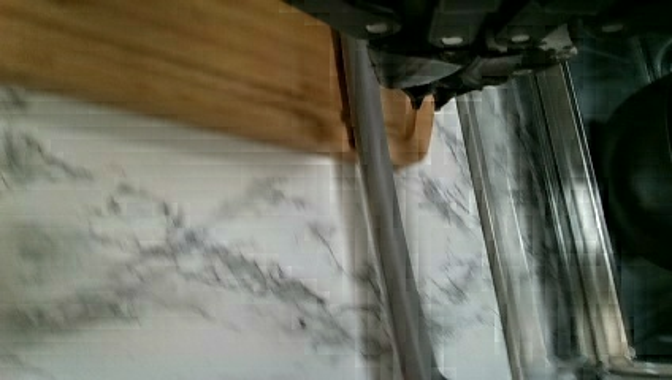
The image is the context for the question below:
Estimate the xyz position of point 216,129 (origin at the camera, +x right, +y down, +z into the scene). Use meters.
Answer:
(-0.062, -0.027, 0.239)

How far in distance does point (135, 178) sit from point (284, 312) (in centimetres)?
9.6

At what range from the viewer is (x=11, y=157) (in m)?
0.190

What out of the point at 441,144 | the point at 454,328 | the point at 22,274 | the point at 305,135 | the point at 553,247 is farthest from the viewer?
the point at 553,247

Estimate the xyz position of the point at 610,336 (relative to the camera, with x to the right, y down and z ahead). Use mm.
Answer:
(189, 107, 346)

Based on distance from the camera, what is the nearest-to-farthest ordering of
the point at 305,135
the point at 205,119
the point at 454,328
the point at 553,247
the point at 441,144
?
the point at 205,119
the point at 305,135
the point at 454,328
the point at 441,144
the point at 553,247

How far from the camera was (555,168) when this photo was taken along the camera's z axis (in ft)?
1.234

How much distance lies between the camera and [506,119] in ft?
1.315

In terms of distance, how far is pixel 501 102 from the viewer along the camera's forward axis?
402mm

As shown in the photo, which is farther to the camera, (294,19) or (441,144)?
(441,144)

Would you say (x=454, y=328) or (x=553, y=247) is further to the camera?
(x=553, y=247)

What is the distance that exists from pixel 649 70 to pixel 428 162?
315 mm

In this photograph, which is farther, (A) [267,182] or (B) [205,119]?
(A) [267,182]

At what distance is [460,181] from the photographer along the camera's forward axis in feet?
1.156

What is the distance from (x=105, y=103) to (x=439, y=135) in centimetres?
22.1

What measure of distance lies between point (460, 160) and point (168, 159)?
211 millimetres

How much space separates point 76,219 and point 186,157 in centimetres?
5.4

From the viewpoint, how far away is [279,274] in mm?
248

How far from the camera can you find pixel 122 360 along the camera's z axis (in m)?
0.197

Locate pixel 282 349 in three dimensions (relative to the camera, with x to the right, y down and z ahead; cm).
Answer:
(-3.0, 8.1, 24.0)

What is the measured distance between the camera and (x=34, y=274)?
0.608 ft

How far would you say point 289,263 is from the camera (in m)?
0.253

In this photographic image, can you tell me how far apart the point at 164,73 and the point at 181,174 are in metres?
0.046
